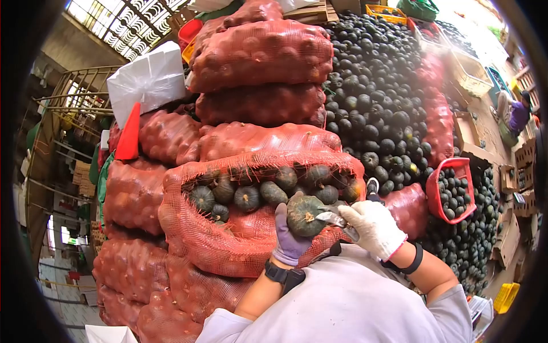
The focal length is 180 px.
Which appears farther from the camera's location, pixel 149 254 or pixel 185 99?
pixel 185 99

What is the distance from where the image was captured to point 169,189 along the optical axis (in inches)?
20.18

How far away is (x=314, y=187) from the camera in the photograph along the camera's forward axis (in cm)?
60.8

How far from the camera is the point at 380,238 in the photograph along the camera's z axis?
0.285 m

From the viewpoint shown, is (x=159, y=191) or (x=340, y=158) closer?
(x=340, y=158)

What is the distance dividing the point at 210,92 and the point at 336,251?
92.3 centimetres

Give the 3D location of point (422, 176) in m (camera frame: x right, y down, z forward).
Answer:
(1.089, 0.059, 1.011)

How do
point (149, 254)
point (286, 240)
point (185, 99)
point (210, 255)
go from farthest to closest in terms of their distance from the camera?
1. point (185, 99)
2. point (149, 254)
3. point (210, 255)
4. point (286, 240)

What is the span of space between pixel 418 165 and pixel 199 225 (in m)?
1.404

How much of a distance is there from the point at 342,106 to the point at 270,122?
59.4 cm

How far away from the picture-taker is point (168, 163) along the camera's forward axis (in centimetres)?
94.9

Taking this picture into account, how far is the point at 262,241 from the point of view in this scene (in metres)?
0.554

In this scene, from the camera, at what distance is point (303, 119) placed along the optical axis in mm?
939

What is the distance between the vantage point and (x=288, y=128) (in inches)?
31.42

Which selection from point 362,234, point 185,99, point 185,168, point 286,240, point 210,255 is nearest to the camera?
point 362,234

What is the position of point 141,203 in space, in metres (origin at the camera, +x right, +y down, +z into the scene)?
(-0.674, 0.168, 0.646)

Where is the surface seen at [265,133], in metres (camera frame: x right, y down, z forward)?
(-0.065, -0.157, 0.775)

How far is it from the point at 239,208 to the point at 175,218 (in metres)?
0.248

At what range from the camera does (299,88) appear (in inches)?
31.64

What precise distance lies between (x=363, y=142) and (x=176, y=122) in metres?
1.242

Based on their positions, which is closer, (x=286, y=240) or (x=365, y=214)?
(x=365, y=214)

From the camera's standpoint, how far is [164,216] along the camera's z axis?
46.6 cm

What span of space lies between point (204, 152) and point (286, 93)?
49.0cm
